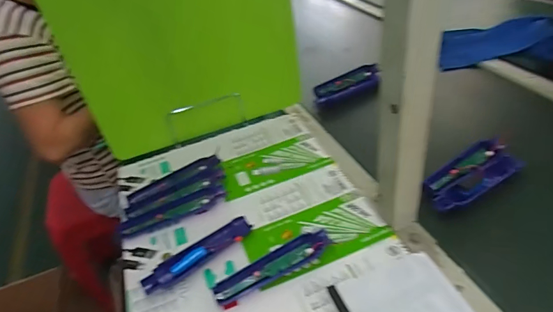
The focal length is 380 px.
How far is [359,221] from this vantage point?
0.560 meters

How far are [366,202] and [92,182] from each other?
0.725 meters

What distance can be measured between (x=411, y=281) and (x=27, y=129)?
2.480 ft

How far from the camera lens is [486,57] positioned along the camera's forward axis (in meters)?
0.872

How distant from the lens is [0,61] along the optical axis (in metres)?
0.719

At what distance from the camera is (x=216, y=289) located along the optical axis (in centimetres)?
48.4

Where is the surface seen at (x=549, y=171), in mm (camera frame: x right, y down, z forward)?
(519, 30, 718)

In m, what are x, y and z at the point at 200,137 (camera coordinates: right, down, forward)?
(-0.155, -0.037, 0.773)

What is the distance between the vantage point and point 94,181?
96.8cm

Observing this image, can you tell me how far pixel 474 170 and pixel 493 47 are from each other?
1.450 feet

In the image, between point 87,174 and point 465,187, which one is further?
point 87,174

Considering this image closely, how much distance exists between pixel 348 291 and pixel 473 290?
0.150 m

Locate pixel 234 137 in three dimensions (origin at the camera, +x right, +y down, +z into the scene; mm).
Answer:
(-86, -38, 761)

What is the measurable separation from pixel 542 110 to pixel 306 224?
540 millimetres

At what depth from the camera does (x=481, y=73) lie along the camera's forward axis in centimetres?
84.7

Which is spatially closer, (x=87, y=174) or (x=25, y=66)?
(x=25, y=66)

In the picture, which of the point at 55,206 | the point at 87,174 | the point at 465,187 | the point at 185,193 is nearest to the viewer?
the point at 465,187

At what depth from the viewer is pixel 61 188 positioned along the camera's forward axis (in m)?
1.088

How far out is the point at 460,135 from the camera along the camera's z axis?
866 millimetres

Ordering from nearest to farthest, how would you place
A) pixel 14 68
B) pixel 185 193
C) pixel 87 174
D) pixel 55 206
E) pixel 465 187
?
1. pixel 465 187
2. pixel 185 193
3. pixel 14 68
4. pixel 87 174
5. pixel 55 206

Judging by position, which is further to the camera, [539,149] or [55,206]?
[55,206]

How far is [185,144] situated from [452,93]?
0.618 meters

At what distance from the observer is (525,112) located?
76.7 centimetres
